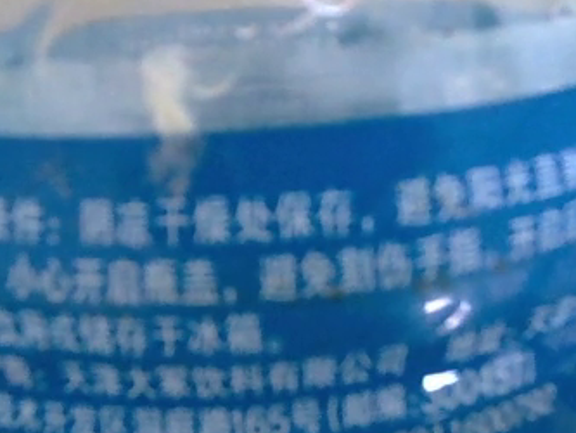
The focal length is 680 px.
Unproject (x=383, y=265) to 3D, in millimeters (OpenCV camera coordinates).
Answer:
(7, 4, 51)

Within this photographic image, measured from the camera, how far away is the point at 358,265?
5.1 cm

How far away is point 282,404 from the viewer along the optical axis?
0.051m

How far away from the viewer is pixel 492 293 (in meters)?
0.054

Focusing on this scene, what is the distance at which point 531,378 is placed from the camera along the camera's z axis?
0.056 m

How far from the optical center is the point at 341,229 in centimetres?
5.1

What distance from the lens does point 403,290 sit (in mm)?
52

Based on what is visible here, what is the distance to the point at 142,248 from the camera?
0.051 metres

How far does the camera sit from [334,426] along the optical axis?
2.02 inches

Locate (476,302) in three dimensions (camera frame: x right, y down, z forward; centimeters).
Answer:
(1.5, 0.7, 5.4)

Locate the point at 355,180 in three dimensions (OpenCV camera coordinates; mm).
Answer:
(5, -3, 52)

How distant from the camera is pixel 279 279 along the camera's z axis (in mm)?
51

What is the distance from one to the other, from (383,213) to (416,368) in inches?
0.48
